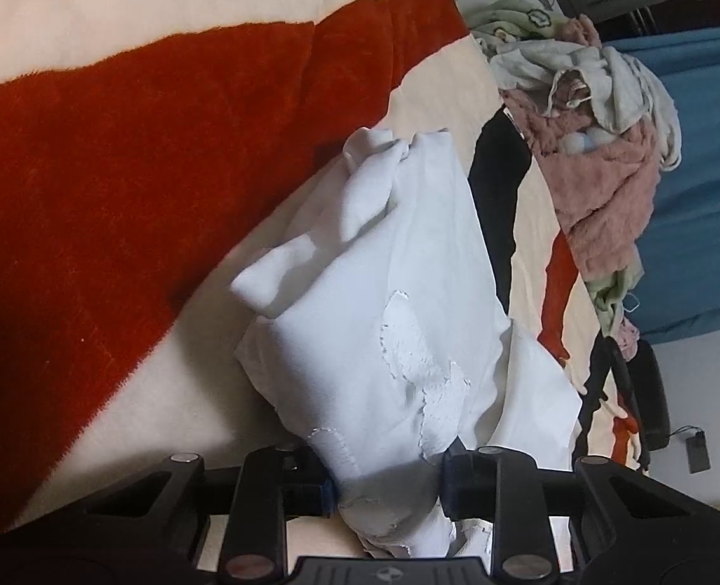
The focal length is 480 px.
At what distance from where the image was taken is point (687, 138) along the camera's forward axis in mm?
1408

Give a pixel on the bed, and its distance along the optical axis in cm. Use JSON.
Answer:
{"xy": [67, 126], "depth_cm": 10.7}

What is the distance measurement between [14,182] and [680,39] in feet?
5.94

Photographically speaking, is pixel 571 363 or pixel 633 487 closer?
pixel 633 487

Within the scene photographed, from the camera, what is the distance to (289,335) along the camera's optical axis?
0.11 meters

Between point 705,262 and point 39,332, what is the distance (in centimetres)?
223.0

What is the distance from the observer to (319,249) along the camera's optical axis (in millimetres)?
135

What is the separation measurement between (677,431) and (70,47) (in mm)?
2116

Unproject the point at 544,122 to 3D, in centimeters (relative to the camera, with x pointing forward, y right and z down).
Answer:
(113.6, 48.4, -46.0)

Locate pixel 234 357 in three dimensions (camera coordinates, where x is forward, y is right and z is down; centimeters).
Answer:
(14.7, -4.0, 2.0)

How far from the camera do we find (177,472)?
0.291 ft

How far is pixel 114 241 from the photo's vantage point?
0.380 feet

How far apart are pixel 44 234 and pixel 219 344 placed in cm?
6.5

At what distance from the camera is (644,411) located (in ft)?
5.34

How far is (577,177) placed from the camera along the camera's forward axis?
107.7 cm

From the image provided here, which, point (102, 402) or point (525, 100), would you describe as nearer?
point (102, 402)

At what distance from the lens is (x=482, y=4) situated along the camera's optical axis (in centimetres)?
131.9

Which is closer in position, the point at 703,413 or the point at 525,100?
the point at 525,100
